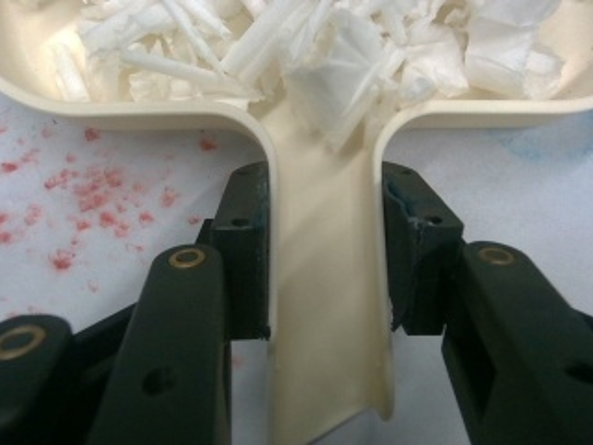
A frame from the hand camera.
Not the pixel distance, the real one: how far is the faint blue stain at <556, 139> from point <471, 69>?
33 mm
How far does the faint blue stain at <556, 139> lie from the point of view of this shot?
113 mm
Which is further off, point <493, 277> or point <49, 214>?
Point <49, 214>
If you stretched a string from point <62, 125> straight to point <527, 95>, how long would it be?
127 mm
